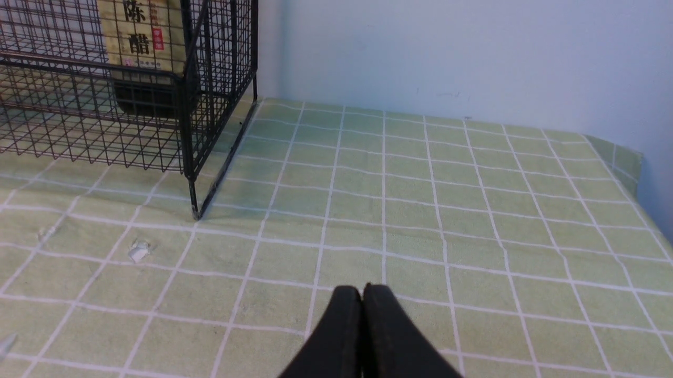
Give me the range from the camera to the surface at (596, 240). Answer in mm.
433 mm.
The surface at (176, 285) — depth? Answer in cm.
33.1 cm.
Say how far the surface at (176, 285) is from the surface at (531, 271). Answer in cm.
27.2 cm.
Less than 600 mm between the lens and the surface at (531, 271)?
Yes.
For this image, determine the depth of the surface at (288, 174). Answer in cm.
46.4 cm.
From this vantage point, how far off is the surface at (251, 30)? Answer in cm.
52.7 cm.
